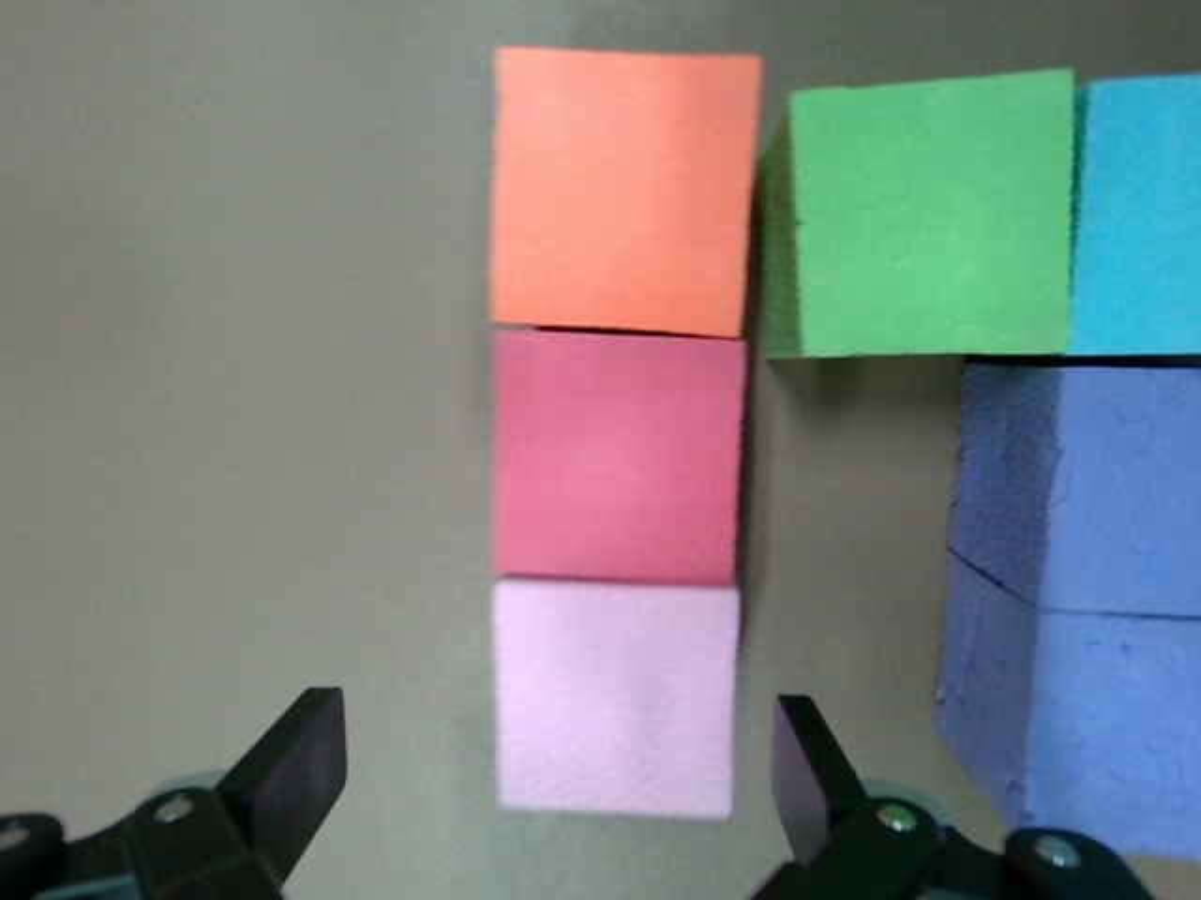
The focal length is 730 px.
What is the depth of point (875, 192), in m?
0.160
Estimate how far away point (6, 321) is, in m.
0.239
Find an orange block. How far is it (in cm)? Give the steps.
Position in the image: (623, 173)
Endpoints: (618, 329), (629, 53)
Size in the image = √((629 − 618)² + (329 − 53)²) = 276 px
True size ≈ 6.1 cm
Depth = focal length × true size ÷ size in the image = 730 × 6.1 ÷ 276 = 16.1 cm
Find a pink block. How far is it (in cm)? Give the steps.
Position in the image: (614, 674)
Endpoints: (497, 694), (732, 703)
Size in the image = √((732 − 497)² + (703 − 694)²) = 235 px
True size ≈ 5.9 cm
Depth = focal length × true size ÷ size in the image = 730 × 5.9 ÷ 235 = 18.3 cm
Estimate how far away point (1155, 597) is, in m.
0.168
